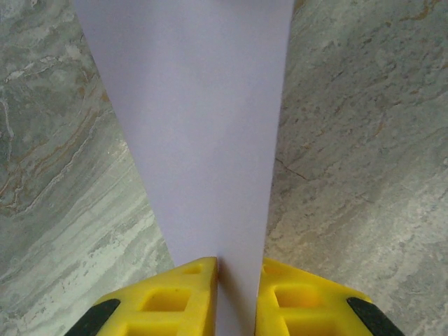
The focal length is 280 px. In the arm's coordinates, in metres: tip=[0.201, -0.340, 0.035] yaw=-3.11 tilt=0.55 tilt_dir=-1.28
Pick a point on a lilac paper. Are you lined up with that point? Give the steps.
Lilac paper: pixel (192, 69)
Where the gripper would land: (231, 271)
Error right in the picture ≈ -0.019 m
Error up in the picture ≈ 0.078 m
Picture right, in the arm's axes = (cos(yaw), sin(yaw)) = (cos(-3.11), sin(-3.11)) = (-1.000, -0.032)
Picture up, in the arm's axes = (-sin(yaw), cos(yaw)) = (0.032, -1.000)
Move = error right × picture right + error up × picture up = -0.019 × (-1.000, -0.032) + 0.078 × (0.032, -1.000) = (0.021, -0.077) m
Goal = tip + move = (0.201, -0.340) + (0.021, -0.077) = (0.222, -0.417) m
Distance to move = √(0.021² + (-0.077)²) = 0.080 m
Lined up (within 0.02 m)? 0.080 ≥ 0.02, so no
